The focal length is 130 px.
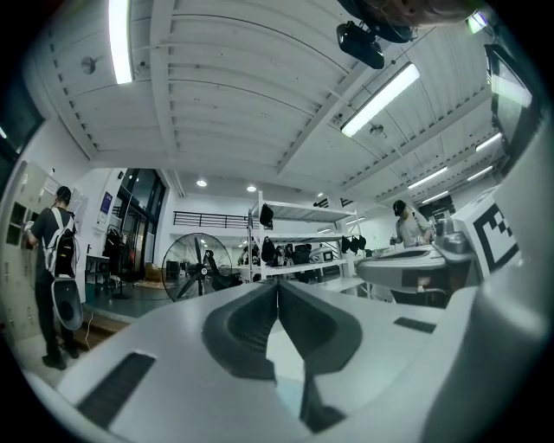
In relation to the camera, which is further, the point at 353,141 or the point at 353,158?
the point at 353,158

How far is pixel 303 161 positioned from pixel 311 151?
28.1cm

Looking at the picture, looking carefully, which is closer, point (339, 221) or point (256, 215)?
point (256, 215)

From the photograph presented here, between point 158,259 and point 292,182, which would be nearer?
point 292,182

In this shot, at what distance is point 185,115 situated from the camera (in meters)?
1.239

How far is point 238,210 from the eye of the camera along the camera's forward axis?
7.390m

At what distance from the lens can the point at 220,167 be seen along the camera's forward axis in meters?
2.056

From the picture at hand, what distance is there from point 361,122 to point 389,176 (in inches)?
105.28

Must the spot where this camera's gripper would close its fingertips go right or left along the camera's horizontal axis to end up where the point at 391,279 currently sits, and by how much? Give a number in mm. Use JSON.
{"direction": "right", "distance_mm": 115}

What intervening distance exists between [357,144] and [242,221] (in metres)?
6.679

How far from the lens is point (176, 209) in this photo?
6131 millimetres

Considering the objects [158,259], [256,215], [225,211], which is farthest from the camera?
[225,211]

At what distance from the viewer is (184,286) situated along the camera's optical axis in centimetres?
97.5

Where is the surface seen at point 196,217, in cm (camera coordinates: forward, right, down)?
(647.0, -432.6, -4.0)

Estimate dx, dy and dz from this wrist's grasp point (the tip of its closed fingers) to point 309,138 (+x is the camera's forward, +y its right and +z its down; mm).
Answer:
(1572, 464, -1199)

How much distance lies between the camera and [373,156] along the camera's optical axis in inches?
86.29

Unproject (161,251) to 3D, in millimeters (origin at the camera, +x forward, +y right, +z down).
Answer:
(4569, -5066, 1458)

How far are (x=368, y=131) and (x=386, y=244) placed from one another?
15.591ft

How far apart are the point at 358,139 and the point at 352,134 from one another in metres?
0.664

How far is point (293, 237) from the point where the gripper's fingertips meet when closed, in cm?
154.9

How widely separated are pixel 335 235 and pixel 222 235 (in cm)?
620.8

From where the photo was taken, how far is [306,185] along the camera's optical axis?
285.9 centimetres

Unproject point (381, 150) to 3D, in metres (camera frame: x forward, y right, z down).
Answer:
(2.028, 2.092, -1.351)

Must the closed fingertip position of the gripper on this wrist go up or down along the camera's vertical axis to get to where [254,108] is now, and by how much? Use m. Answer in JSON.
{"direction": "up", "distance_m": 1.432}

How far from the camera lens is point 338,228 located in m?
2.786

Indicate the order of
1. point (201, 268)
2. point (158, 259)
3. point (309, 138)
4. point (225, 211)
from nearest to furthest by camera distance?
point (201, 268)
point (309, 138)
point (158, 259)
point (225, 211)

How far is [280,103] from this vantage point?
1301 mm
